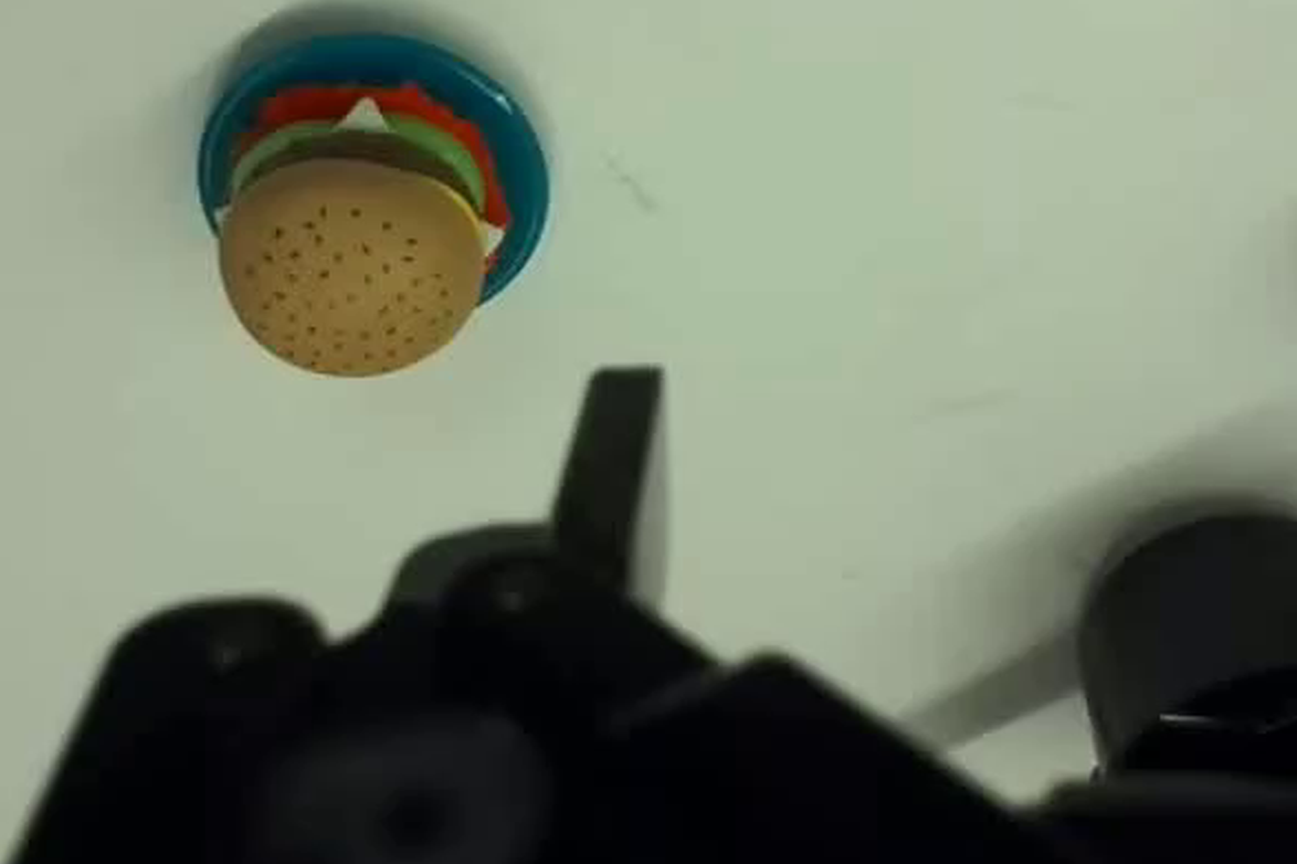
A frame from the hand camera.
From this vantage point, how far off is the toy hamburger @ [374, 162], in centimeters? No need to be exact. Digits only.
42
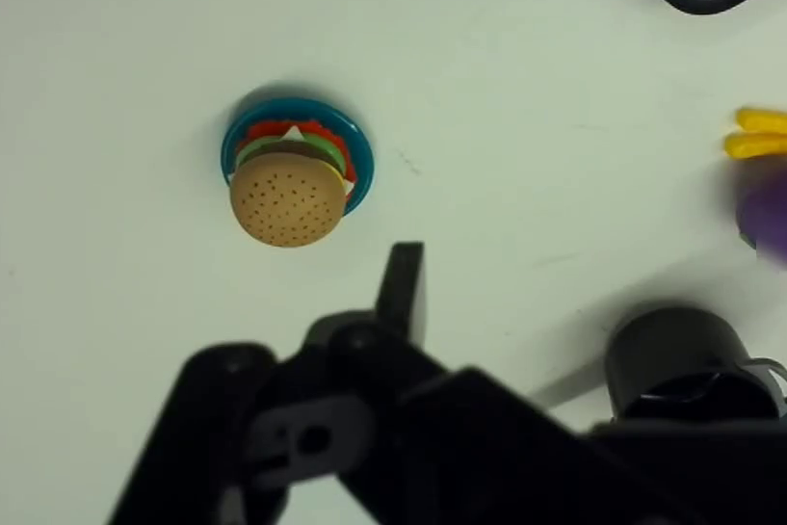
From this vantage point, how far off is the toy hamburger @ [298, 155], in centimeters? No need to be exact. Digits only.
42
